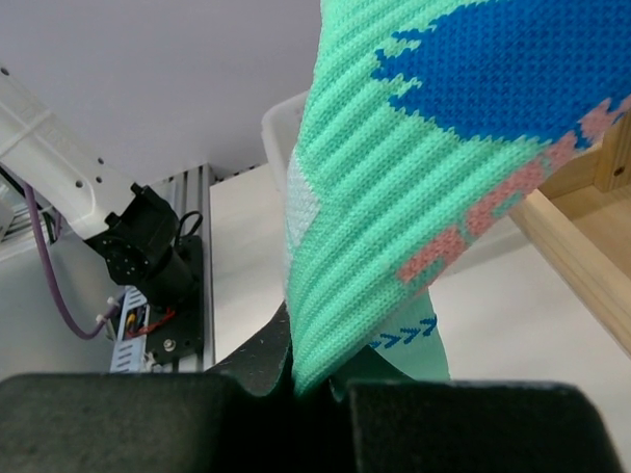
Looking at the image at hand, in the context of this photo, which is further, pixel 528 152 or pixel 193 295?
pixel 193 295

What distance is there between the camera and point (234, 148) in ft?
2.454

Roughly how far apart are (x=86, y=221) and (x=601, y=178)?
0.526 m

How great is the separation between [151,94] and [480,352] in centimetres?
61.1

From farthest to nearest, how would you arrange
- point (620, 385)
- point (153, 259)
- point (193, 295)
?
point (193, 295)
point (153, 259)
point (620, 385)

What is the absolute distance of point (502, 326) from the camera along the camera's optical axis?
36.3cm

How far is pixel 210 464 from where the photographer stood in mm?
30

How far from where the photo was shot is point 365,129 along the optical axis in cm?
7.2

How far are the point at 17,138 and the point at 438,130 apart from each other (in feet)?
1.309

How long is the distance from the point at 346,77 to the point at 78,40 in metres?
0.678

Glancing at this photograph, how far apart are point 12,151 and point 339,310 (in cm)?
39.5

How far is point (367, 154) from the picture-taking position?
72 mm

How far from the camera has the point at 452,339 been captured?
0.370 metres

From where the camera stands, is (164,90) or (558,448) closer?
(558,448)

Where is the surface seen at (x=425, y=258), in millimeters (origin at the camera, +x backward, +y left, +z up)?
(-70, -19, -4)

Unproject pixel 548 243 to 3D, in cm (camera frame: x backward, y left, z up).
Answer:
(-38.3, -22.2, -0.7)

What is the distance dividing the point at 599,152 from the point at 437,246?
442 mm

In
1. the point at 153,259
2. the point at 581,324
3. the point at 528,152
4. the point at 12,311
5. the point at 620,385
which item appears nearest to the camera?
the point at 528,152

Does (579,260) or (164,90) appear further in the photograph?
(164,90)

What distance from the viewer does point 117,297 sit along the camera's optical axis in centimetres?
56.2

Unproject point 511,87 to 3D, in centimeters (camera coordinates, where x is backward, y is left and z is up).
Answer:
(-6.3, -3.1, 2.3)

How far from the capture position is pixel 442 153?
67 mm

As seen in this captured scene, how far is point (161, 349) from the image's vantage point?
1.511ft
